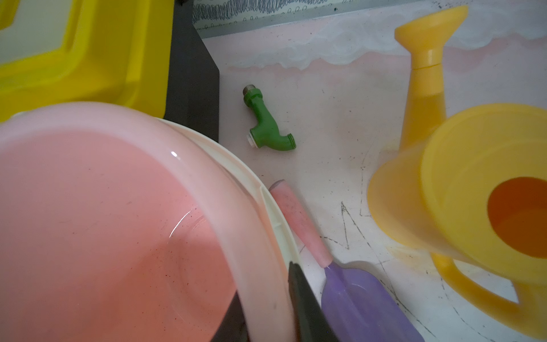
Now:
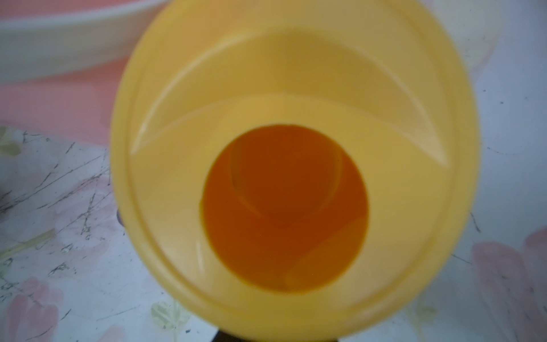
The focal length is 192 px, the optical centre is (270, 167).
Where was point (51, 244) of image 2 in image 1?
out of view
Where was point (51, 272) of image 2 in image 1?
out of view
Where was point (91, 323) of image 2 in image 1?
out of view
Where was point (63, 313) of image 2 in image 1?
out of view
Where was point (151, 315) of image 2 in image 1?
out of view
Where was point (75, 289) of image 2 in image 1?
out of view
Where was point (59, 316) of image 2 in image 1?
out of view
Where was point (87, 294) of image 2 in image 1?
out of view
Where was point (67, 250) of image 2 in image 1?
out of view
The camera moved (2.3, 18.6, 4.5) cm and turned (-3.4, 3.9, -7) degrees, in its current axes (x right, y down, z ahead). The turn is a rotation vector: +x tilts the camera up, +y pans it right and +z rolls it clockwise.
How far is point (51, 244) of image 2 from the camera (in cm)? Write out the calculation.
Match in image 1: out of view, so can't triangulate
Depth by eye: about 18.4 cm
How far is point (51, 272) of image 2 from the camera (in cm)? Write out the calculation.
Match in image 1: out of view, so can't triangulate
Depth by eye: about 17.9 cm
